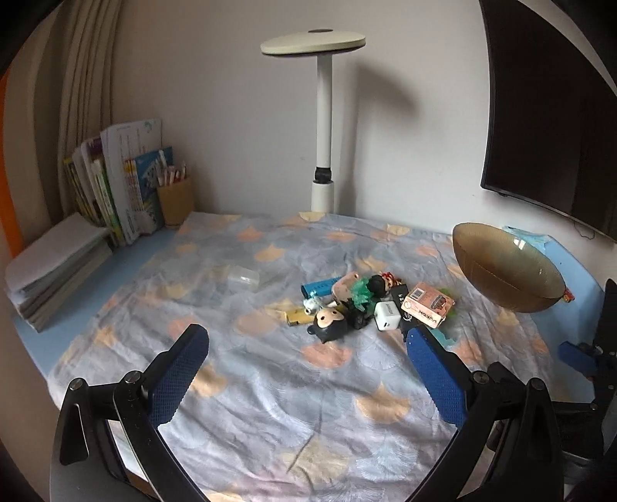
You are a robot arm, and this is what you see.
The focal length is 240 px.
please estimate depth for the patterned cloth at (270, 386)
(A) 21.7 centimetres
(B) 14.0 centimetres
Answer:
(A) 21.7 centimetres
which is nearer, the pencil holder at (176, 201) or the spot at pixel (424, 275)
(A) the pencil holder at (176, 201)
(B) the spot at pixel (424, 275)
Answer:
(B) the spot at pixel (424, 275)
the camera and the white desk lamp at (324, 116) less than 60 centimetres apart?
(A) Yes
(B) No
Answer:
(A) Yes
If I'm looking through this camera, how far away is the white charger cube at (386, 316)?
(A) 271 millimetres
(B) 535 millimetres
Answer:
(A) 271 millimetres
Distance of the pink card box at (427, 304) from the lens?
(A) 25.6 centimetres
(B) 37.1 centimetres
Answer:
(A) 25.6 centimetres
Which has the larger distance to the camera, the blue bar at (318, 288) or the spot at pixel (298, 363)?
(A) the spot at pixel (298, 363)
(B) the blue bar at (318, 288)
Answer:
(B) the blue bar at (318, 288)
